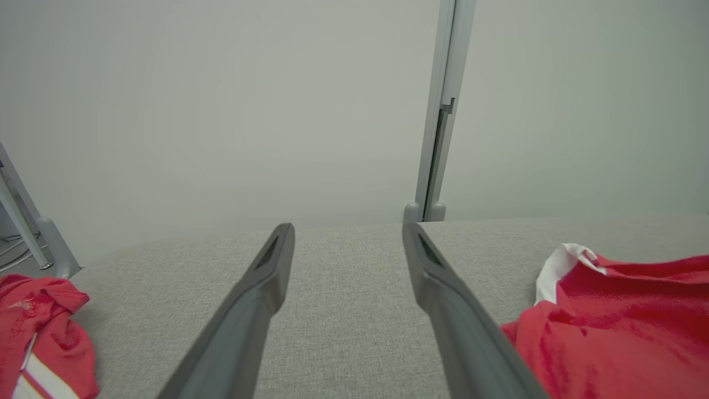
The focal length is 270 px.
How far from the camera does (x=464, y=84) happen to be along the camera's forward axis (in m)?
0.604

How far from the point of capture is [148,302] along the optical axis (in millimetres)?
265

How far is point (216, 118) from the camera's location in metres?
0.591

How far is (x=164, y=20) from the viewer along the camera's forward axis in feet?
1.621

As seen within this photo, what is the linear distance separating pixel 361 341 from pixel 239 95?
0.561 meters

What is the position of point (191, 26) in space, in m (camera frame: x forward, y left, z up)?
(0.505, 0.317, 0.359)

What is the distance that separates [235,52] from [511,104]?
2.034 ft

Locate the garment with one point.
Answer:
[620,321]

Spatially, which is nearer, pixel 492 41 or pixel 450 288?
pixel 450 288

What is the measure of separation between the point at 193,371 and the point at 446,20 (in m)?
0.686

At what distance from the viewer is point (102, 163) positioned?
60.9cm

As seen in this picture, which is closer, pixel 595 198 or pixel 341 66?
pixel 341 66

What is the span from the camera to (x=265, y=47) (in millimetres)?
537

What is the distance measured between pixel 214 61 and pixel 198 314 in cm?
51.5

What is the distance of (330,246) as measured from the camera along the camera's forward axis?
1.145 ft

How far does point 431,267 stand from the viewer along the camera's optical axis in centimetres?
8.3

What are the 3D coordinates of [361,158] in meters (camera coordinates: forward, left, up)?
(0.668, -0.015, 0.131)
